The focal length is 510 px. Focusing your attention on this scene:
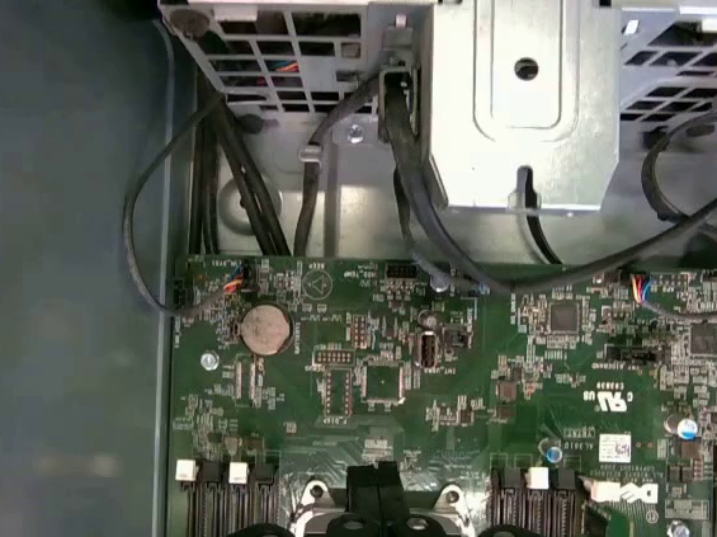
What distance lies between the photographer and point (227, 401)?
8.14 inches

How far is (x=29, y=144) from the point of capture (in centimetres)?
11.7

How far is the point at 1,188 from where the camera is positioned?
107 millimetres

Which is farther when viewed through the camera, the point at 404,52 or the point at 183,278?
the point at 183,278

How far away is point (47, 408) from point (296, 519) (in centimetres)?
11.5

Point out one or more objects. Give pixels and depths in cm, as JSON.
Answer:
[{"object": "metal drive cage", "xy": [526, 84], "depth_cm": 13.0}, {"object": "green motherboard", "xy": [373, 376], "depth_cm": 20.8}]

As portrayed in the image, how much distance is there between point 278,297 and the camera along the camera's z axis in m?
0.209

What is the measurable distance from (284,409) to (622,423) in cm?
13.9

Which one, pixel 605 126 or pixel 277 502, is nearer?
pixel 605 126

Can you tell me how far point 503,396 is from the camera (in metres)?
0.205

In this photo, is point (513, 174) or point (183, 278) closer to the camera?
point (513, 174)

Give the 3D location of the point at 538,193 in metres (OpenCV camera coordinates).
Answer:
(0.046, -0.019, 0.129)

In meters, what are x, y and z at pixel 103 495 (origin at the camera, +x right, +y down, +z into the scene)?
(-0.082, 0.073, 0.157)

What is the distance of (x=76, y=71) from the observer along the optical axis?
0.137 meters

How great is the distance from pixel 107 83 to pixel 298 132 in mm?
90

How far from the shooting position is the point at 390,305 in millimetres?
209

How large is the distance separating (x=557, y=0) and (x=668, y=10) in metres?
0.030

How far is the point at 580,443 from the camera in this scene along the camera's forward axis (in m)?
0.207
